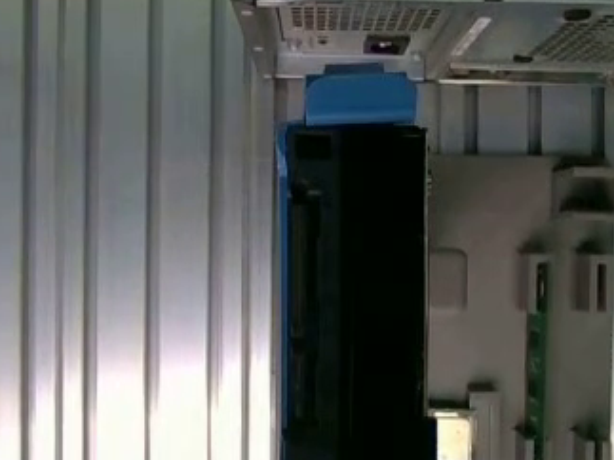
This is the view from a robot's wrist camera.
> Please report the distance between the lens and point (419,413). (in millimeters) A rough figure will do.
124 mm.
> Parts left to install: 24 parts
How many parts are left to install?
There are 24 parts left to install.
> What's the straight distance from point (462,422) over to the open computer case at pixel (550,12) in millimeters? A rough figure will do.
250 mm.
> What's the distance between point (419,413) and the point at pixel (348,337) in millimeters? A rough figure will do.
17 mm.
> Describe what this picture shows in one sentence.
A long black part with a blue piece at its top end sits in front of a ridged silver metal surface on the left and a grey panel with slots and vented metal on the right, in what looks like the inside of a computer case.
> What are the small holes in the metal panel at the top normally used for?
They normally let air flow through to keep the equipment cool.
> Tell me: the point at pixel (348,337) or the open computer case at pixel (550,12), which is nearer the camera?
The point at pixel (348,337).
